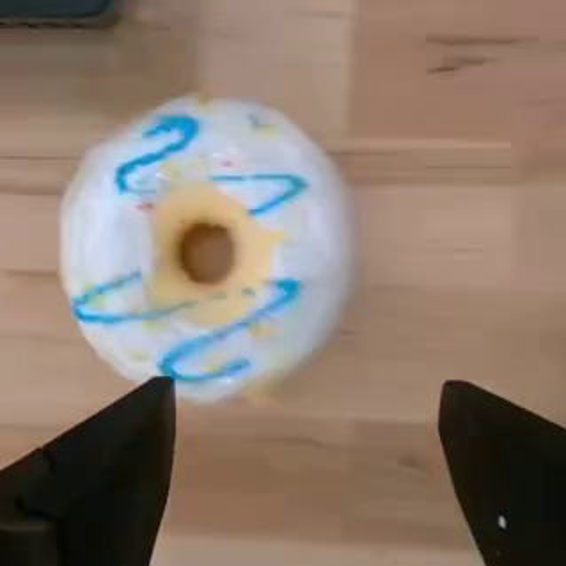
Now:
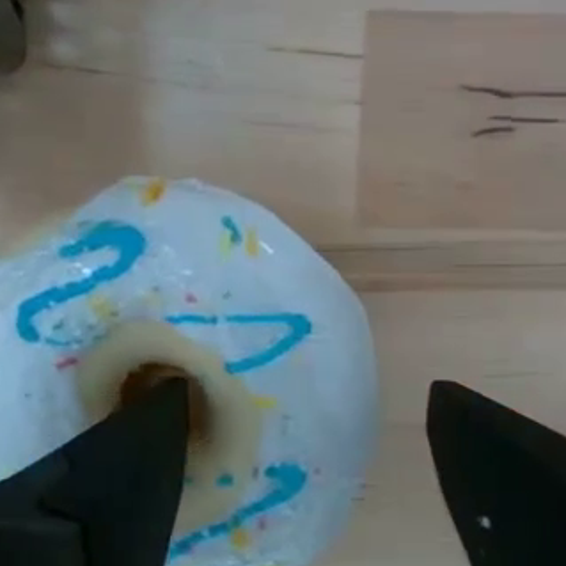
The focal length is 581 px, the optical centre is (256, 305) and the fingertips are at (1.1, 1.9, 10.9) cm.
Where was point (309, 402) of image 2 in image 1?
[304, 235]
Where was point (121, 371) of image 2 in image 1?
[180, 216]
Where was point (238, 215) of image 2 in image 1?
[260, 113]
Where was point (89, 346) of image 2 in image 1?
[160, 196]
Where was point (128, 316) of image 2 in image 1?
[186, 176]
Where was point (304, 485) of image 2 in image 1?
[302, 293]
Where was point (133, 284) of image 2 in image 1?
[190, 154]
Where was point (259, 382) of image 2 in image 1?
[270, 220]
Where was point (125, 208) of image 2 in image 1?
[187, 106]
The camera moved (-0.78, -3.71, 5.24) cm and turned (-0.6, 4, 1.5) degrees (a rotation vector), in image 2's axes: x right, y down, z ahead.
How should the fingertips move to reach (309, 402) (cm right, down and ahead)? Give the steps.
Same point in image 1: (304, 235)
Lens distortion: small
Without the rotation = (304, 235) rotated by (0.6, -4, -1.5) degrees = (261, 228)
Disparity in y = 228 - 402 = -174 px
Pixels from centre = 228 - 305 = -77 px
Depth = (focal length · move down - pixels from centre · move ahead) / disparity = (581 · (-3.71) - (-77) · 5.24) / (-174) = (-2155.51 - (-403.48)) / (-174) = -1752.03 / (-174) = 10.1 cm
Right of the camera = (x - centre x) · depth / focal length = (309 - 256) · 10.1 / 581 = 0.9 cm
Down from the camera = (y - centre y) · depth / focal length = (402 - 305) · 10.1 / 581 = 1.7 cm
Offset = (right, down, depth) - fingertips = (0.9, 1.7, 10.1) - (1.1, 1.9, 10.9) = (-0.2, -0.2, -0.8) cm
Between the fingers? yes
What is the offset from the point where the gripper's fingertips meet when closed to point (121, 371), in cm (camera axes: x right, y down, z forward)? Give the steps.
Same point in image 1: (180, 216)
Lens distortion: small
Without the rotation = (180, 216) rotated by (0.6, -4, -1.5) degrees = (136, 211)
Disparity in y = 211 - 371 = -160 px
Pixels from centre = 211 - 305 = -94 px
Depth = (focal length · move down - pixels from centre · move ahead) / disparity = (581 · (-3.71) - (-94) · 5.24) / (-160) = (-2155.51 - (-492.56)) / (-160) = -1662.95 / (-160) = 10.4 cm
Right of the camera = (x - centre x) · depth / focal length = (121 - 256) · 10.4 / 581 = -2.4 cm
Down from the camera = (y - centre y) · depth / focal length = (371 - 305) · 10.4 / 581 = 1.2 cm
Offset = (right, down, depth) - fingertips = (-2.4, 1.2, 10.4) - (1.1, 1.9, 10.9) = (-3.5, -0.7, -0.5) cm
Between the fingers? maybe
